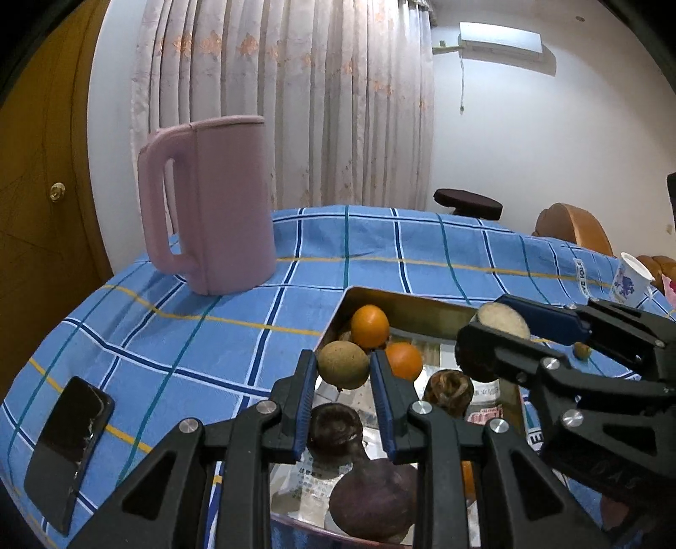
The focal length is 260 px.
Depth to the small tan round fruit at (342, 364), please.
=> 0.117 m
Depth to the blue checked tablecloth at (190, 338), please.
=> 0.229 m
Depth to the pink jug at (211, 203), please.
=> 0.250 m
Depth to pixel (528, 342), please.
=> 0.084 m
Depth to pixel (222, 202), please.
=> 0.256 m
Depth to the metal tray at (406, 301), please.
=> 0.234 m
